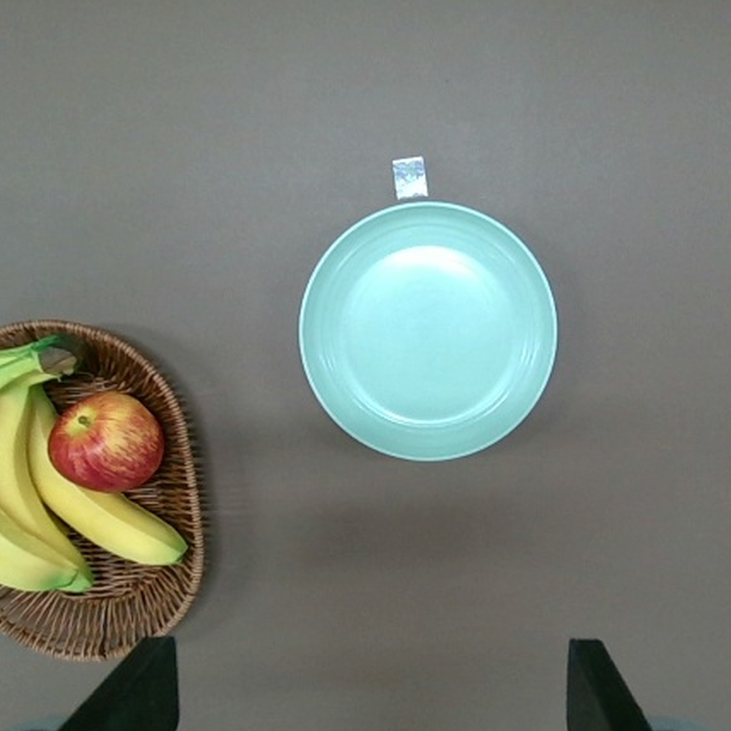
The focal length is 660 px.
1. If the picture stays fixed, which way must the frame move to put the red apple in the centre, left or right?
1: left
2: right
1
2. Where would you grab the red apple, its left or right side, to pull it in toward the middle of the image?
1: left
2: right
2
